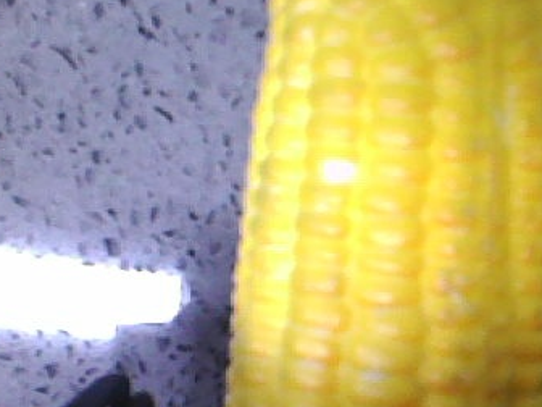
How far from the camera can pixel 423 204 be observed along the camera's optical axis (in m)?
0.087

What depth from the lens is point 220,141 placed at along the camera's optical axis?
0.454 feet

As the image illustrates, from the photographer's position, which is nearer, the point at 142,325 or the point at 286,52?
the point at 286,52

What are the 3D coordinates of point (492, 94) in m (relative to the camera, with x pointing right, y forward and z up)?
(0.025, 0.088, 0.012)

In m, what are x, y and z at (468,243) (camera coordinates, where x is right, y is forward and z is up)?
(0.022, 0.086, -0.004)

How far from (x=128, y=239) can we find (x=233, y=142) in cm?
2.5

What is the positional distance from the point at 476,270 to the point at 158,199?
6.9cm

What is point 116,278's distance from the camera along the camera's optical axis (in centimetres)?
14.2

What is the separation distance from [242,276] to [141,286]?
48 mm

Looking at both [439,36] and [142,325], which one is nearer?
[439,36]

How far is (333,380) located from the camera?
0.089m

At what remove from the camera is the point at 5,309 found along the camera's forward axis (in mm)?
146

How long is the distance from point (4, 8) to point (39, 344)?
0.058 m

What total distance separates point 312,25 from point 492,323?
4.0 centimetres

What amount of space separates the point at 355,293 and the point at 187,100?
6.3 centimetres

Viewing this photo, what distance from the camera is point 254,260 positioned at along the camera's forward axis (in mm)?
95

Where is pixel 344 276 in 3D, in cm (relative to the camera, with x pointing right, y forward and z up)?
(0.8, 8.8, -0.8)

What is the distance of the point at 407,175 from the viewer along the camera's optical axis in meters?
0.087

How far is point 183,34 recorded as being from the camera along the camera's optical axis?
0.453ft

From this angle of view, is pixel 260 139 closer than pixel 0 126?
Yes

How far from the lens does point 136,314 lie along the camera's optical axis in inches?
5.59
